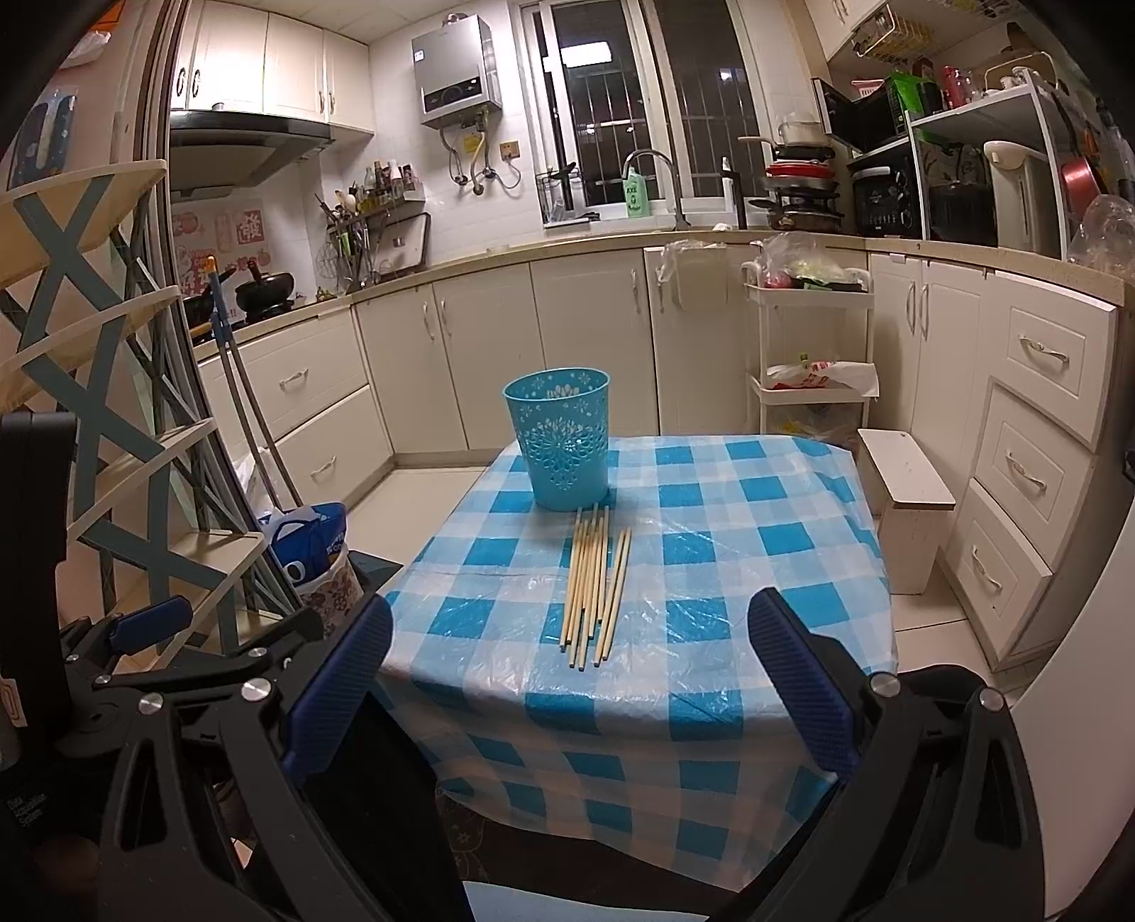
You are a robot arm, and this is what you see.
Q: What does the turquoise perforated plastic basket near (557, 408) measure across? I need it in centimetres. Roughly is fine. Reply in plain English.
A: About 11 centimetres.
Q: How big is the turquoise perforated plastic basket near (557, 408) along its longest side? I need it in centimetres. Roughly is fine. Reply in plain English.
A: Around 19 centimetres long.
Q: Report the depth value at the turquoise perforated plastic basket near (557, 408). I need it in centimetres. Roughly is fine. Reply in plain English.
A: The camera is 49 centimetres from the turquoise perforated plastic basket near (557, 408).
